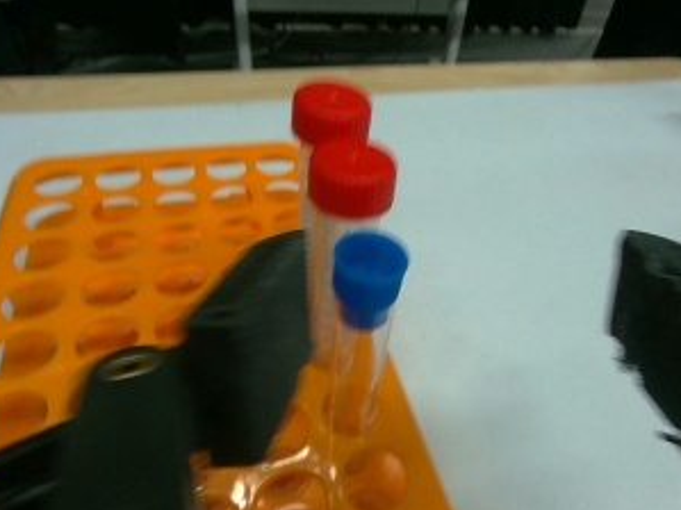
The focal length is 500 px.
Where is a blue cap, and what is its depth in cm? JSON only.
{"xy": [372, 260], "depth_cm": 10.8}
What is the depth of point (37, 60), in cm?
140.7
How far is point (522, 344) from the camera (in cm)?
23.9
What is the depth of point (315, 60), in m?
1.866
